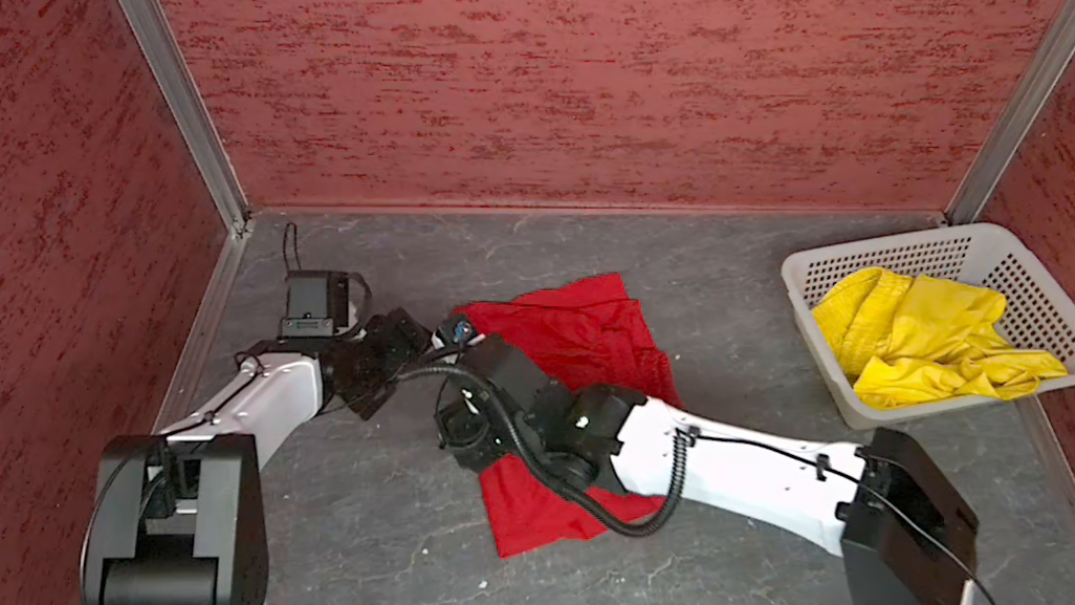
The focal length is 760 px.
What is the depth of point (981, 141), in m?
1.172
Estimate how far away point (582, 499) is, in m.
0.589
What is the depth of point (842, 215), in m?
1.251
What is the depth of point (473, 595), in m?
0.856
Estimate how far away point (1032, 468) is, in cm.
96.8
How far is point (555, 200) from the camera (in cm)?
126.4
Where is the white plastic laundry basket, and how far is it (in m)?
(987, 259), 1.094 m
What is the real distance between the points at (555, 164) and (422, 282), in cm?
28.0
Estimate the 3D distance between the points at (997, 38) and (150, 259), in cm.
119.4
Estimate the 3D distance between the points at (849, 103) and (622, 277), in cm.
41.6
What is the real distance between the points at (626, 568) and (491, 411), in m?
0.347
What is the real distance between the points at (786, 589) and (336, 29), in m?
0.900
